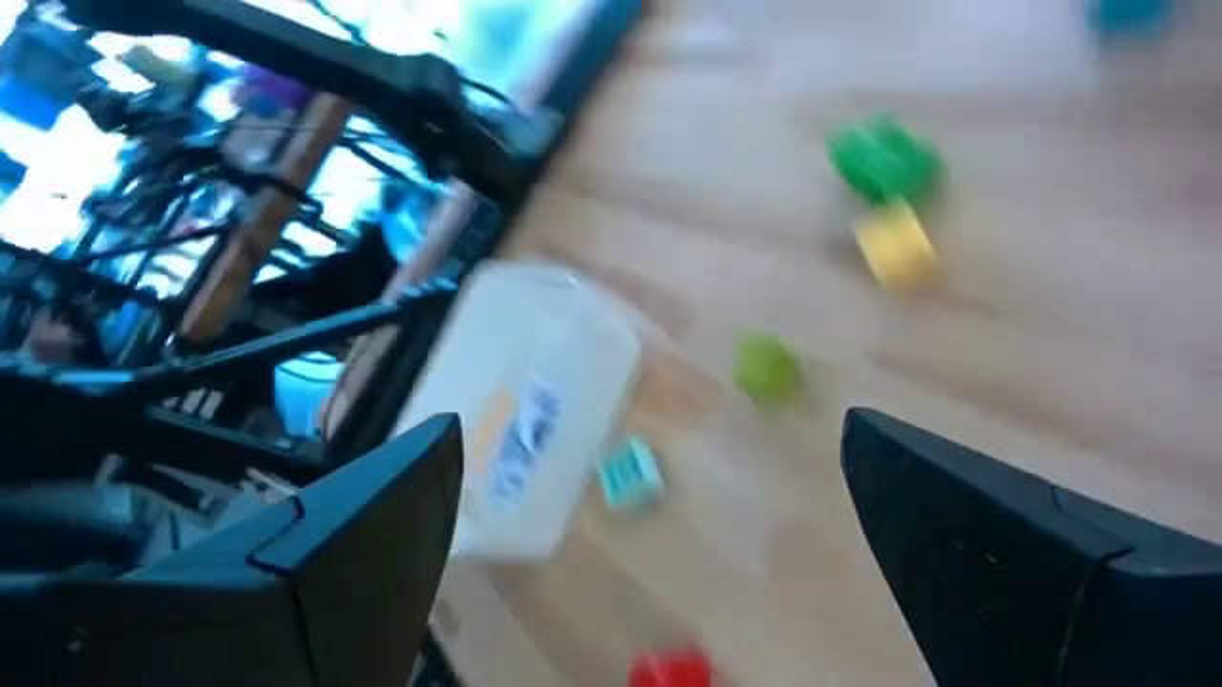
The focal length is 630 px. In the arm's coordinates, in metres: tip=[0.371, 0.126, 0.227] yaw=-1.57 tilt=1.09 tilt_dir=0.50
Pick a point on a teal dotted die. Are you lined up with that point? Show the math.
Teal dotted die: at (631, 476)
Going straight down, the gripper lands at: (1020, 596)
Error right in the image ≈ -0.187 m
Error up in the image ≈ 0.087 m
Image right, in the arm's axes = (cos(yaw), sin(yaw)) = (cos(-1.57), sin(-1.57)) = (0.001, -1.000)
Image up, in the arm's axes = (-sin(yaw), cos(yaw)) = (1.000, 0.001)
Move = error right × image right + error up × image up = -0.187 × (0.001, -1.000) + 0.087 × (1.000, 0.001) = (0.087, 0.187) m
New position = tip + move = (0.371, 0.126) + (0.087, 0.187) = (0.458, 0.313) m
Distance to move = √(0.087² + 0.187²) = 0.206 m
Lined up (within 0.02 m)? 0.206 ≥ 0.02, so no
